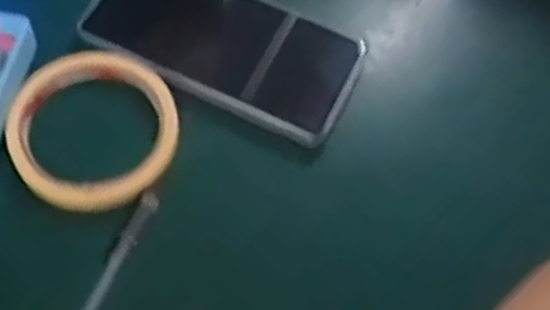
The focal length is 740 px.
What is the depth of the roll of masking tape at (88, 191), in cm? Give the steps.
Endpoints: (4, 131), (180, 131)
True size ~ 9.9 cm
Apparent size = 180 - 4 = 176 px
Distance from the camera = focal length * true size / apparent size = 740 * 9.9 / 176 = 41.6 cm
